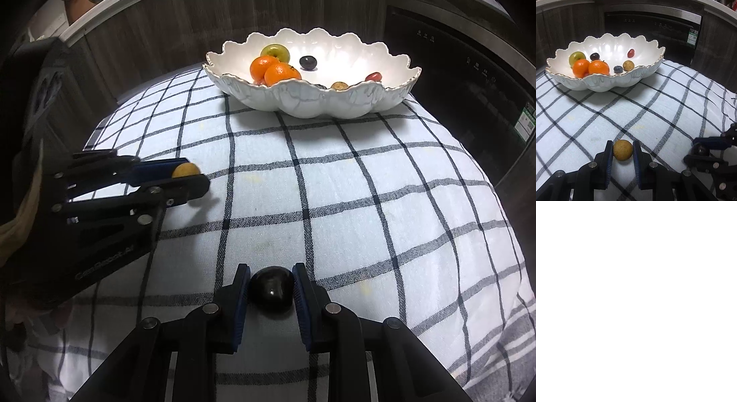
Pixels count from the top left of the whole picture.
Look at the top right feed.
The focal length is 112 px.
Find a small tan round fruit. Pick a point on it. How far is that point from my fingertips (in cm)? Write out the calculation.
Where the fingertips would meet: at (622, 145), depth ≈ 13.1 cm
Small tan round fruit: at (622, 152), depth ≈ 10.7 cm
Ahead = object depth - fingertip depth = 10.7 - 13.1 = -2.4 cm
Right of the fingertips ≈ 0.1 cm
Down from the fingertips ≈ 0.2 cm
Distance = √(ahead² + right² + down²) = √((-2.4)² + 0.1² + 0.2²) = 2.4 cm
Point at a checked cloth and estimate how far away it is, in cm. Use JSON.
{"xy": [569, 122], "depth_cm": 17.1}
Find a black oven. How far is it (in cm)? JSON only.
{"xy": [653, 28], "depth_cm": 44.6}
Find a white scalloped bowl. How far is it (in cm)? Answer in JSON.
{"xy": [597, 83], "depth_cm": 15.3}
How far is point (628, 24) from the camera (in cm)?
49.8
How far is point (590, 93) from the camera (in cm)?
21.8
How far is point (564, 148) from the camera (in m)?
0.143
